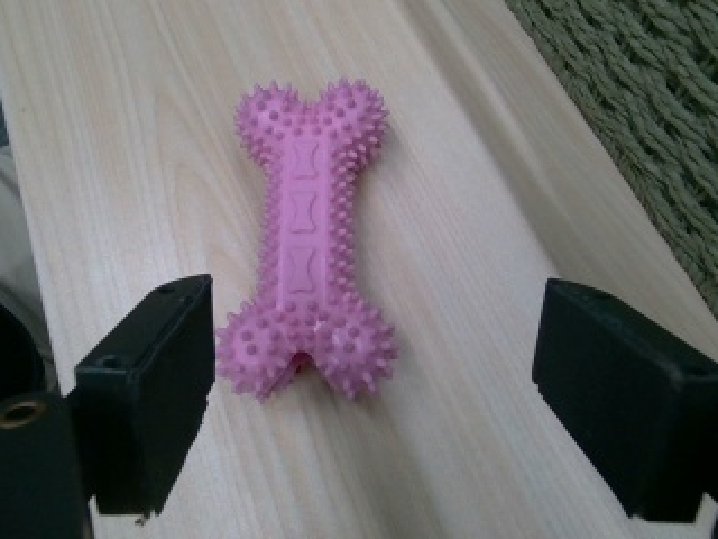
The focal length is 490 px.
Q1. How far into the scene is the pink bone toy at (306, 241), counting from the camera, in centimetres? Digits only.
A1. 16.0

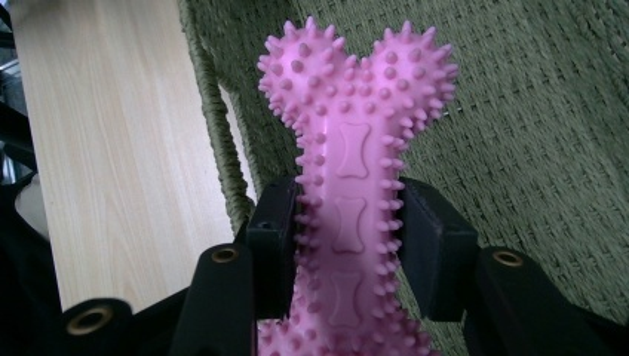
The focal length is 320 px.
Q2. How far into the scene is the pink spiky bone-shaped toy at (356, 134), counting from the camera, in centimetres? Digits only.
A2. 7.7

